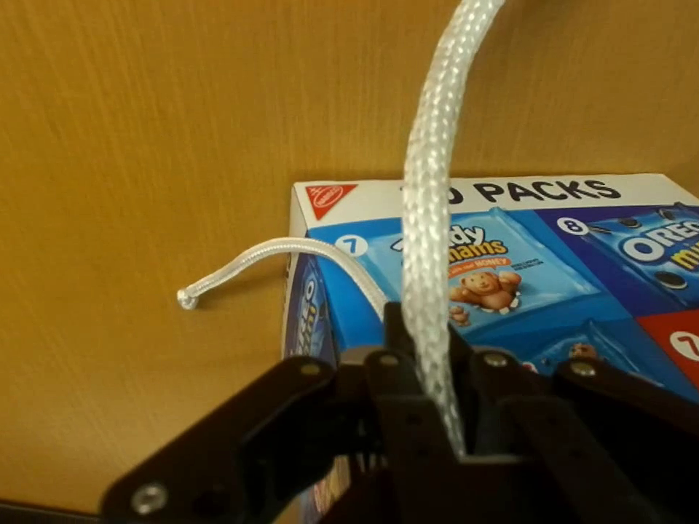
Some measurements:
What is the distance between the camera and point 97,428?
37.8 cm

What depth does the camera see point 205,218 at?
28.3 cm

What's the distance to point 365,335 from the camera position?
19.1 cm

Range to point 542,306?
22.2 cm

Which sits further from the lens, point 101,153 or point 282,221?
point 282,221

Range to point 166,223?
28.0 cm

